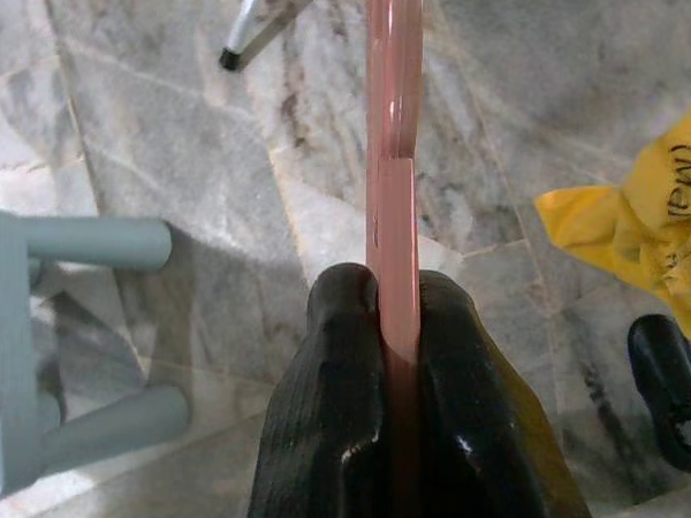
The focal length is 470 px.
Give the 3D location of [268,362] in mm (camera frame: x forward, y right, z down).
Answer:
(732, -121, 163)

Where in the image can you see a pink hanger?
[393, 123]

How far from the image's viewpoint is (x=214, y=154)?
2.532 ft

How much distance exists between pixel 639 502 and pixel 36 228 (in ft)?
2.81

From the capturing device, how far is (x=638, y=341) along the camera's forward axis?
0.61 metres

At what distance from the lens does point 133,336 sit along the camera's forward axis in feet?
2.59

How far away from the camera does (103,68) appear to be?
0.83m

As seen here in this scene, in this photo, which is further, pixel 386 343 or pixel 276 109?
pixel 276 109

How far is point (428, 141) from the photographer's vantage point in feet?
2.29

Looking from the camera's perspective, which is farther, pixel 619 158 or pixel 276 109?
pixel 276 109

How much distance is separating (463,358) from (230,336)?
0.73m

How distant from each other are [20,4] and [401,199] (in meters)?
1.11

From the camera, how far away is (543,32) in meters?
0.67

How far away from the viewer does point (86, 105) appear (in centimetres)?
83.5

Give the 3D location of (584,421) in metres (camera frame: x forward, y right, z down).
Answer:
(0.632, 0.334, 0.228)

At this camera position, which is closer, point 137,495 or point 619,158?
point 619,158

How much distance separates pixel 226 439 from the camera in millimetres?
743

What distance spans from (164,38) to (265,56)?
195mm
